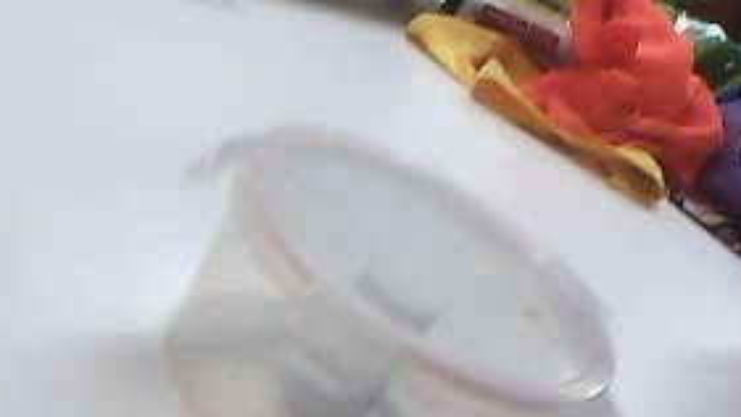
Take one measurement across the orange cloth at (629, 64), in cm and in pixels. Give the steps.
True size ≈ 14.8 cm
Edges: (573, 31), (720, 118)
Apparent size = √((720 - 573)² + (118 - 31)²) = 171 px
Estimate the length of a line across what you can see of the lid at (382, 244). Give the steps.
True size ≈ 15.0 cm
Edges: (248, 162), (608, 383)
Apparent size = √((608 - 248)² + (383 - 162)²) = 422 px
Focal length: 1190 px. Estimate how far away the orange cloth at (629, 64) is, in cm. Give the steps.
Distance from the camera = focal length · true size / apparent size = 1190 · 14.8 / 171 = 103.0 cm
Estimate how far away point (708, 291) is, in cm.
83.8
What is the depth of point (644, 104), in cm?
101.7
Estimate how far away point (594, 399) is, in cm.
41.6
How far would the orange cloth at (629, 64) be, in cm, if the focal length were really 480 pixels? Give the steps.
Distance from the camera = focal length · true size / apparent size = 480 · 14.8 / 171 = 41.5 cm
